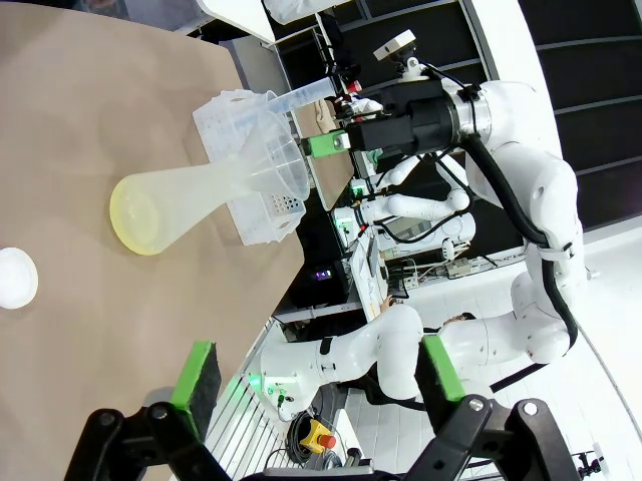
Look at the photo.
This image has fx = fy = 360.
Could you estimate how far the surface at (220, 246) is from the camera? Round it. about 23 inches
Checking: how far is the surface at (581, 352) from my camera right now? Round it. about 99 inches
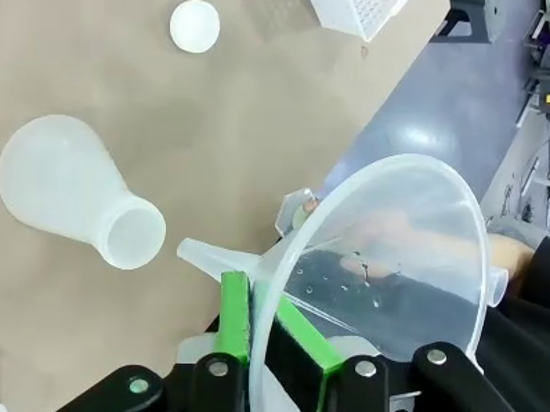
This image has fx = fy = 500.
Could you estimate how far the surface at (154, 38) is from the camera? Round it. about 18 inches
Checking: how far is the surface at (96, 57) from my camera right now? Round it. about 17 inches
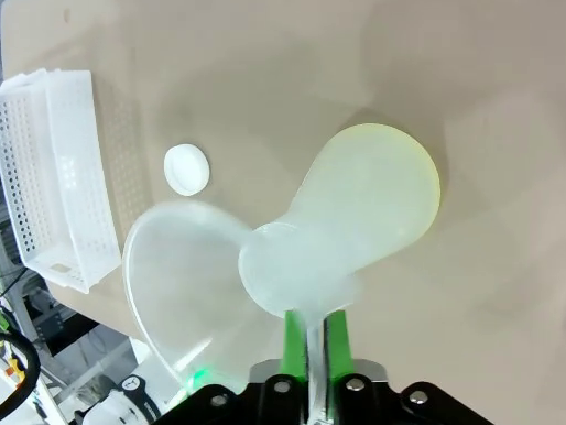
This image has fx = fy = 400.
Could you estimate how far the surface at (174, 137) is from the camera? Round it. about 16 inches
Checking: how far is the surface at (427, 77) from my camera right now? Round it. about 11 inches
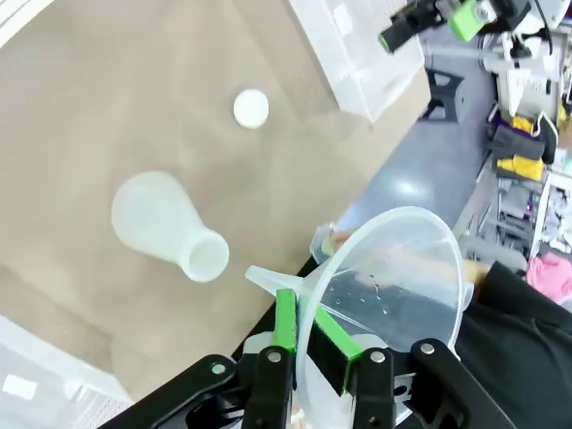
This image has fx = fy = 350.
Could you estimate how far the surface at (187, 292) is from the camera? Round it. about 20 inches
Checking: how far is the surface at (562, 353) from my camera right now? Round it. about 16 inches
